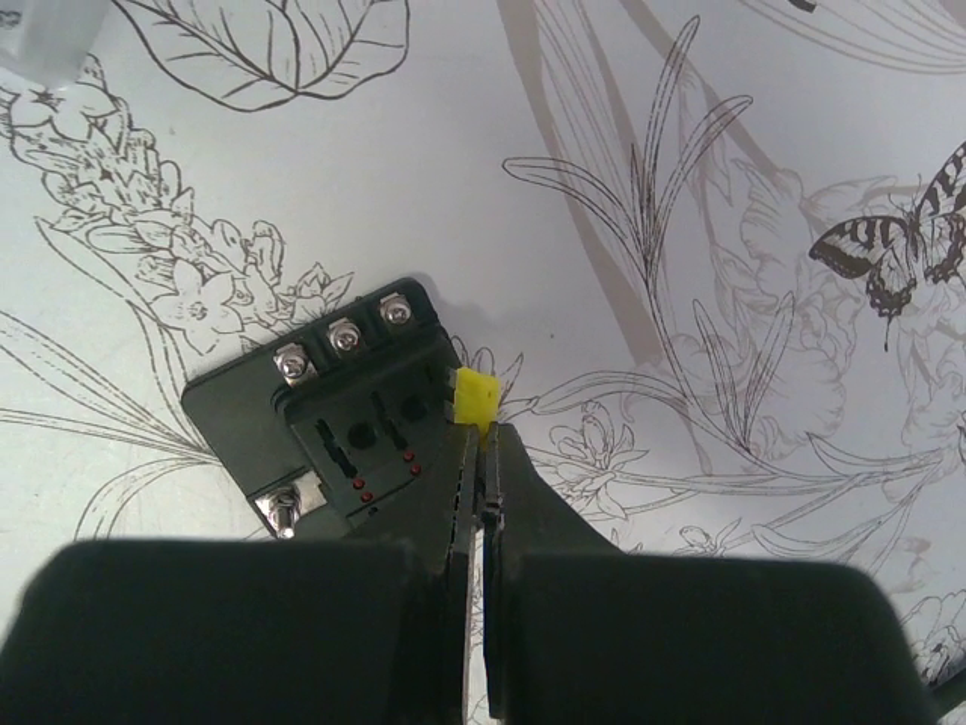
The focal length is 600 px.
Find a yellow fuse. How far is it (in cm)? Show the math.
Position in the image: (477, 391)
Edge pixels: (454, 399), (497, 405)
Apparent size = sqrt((497 - 454)^2 + (405 - 399)^2) = 43 px
Physical size: about 1.1 cm
Depth = focal length * physical size / apparent size = 600 * 1.1 / 43 = 15.3 cm
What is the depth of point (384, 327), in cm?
16.2
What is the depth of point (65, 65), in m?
0.127
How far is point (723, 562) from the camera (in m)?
0.034
